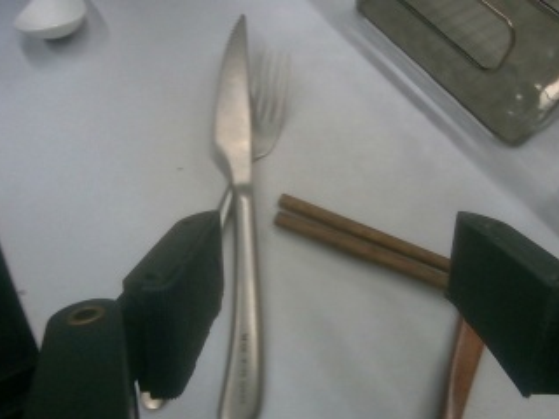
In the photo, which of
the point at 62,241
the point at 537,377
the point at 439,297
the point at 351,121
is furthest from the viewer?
the point at 351,121

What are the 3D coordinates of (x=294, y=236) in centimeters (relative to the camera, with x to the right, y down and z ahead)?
(0.8, 1.4, 19.7)

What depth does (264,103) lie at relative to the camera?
0.227 meters

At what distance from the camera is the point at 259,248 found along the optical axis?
0.195 metres

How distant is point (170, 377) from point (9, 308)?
212 millimetres

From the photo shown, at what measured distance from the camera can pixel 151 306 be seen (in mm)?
66

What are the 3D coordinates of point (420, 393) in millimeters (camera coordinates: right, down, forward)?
(62, 82, 164)

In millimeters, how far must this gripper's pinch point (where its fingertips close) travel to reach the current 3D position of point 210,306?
43

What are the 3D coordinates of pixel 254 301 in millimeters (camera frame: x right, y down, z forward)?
(-12, 43, 180)

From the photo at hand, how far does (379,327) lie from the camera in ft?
0.579

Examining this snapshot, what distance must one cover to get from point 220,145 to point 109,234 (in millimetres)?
75

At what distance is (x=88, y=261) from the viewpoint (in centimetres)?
19.7

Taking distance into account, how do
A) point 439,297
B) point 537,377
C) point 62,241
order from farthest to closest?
point 62,241, point 439,297, point 537,377

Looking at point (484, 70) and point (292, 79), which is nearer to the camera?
point (484, 70)

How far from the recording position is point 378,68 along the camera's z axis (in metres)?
0.243

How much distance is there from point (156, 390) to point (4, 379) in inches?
7.81

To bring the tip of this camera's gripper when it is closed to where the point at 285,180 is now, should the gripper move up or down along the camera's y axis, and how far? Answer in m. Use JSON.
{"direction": "up", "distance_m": 0.023}

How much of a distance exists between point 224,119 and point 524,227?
0.568 ft

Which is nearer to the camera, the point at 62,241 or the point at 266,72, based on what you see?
the point at 62,241

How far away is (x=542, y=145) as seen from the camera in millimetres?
213

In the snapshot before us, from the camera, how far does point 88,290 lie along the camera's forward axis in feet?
0.626

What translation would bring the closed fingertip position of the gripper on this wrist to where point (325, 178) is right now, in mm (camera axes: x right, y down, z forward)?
(11, -24, 99)

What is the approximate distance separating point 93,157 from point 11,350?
117 millimetres

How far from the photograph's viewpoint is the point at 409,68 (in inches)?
9.51

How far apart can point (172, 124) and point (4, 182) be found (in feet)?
0.316

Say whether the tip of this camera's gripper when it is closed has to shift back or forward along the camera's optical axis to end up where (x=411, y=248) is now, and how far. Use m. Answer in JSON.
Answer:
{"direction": "forward", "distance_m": 0.069}

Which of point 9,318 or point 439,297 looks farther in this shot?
point 9,318
